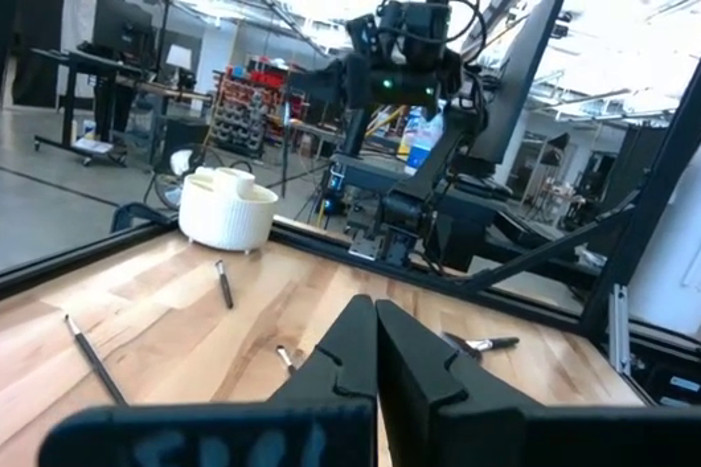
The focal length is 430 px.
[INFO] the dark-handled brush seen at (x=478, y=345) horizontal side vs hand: right
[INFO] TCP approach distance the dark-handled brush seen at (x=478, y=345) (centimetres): 28
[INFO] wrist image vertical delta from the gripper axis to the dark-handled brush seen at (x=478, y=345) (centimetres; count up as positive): -20
